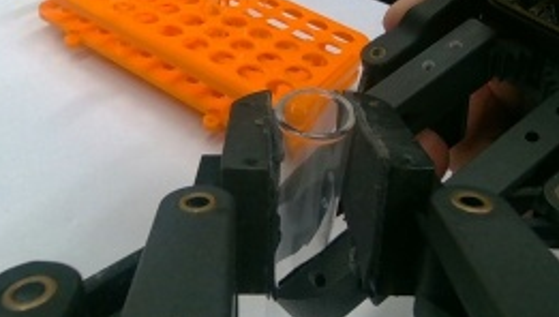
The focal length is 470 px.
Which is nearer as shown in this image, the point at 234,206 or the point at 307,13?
the point at 234,206

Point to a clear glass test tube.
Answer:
(309, 159)

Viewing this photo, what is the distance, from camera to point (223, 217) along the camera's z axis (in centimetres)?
7.0

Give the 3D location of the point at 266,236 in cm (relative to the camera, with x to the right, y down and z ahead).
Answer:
(-0.2, 1.4, 8.2)

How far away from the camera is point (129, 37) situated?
30.8 cm

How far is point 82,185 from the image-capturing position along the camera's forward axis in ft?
0.872

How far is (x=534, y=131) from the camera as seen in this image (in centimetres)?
11.4

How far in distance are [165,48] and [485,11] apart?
0.211 metres

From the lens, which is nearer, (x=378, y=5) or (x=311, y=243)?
(x=311, y=243)

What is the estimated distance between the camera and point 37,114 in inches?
11.77

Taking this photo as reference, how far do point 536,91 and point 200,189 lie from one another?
4.13 inches

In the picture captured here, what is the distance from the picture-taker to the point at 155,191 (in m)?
0.272

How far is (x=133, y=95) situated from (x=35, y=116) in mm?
66

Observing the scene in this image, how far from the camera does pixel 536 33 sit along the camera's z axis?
124 mm

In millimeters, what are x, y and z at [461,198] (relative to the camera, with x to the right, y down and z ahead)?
(29, 6, 76)

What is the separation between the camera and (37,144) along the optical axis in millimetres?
281

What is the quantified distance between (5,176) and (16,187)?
11mm

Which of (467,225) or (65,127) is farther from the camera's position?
(65,127)
